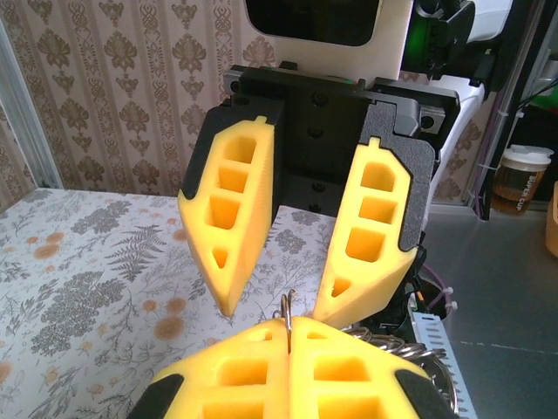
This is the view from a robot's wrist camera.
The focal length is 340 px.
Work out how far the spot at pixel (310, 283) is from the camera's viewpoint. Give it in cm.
About 55.5cm.
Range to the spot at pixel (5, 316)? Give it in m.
That's 0.482m.
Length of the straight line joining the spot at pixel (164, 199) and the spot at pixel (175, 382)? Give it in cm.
Roughly 74.5cm in a straight line.
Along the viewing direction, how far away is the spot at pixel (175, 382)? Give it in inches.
It's about 2.4in away.
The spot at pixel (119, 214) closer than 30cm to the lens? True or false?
False.
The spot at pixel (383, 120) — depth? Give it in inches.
Somewhere near 4.8in.
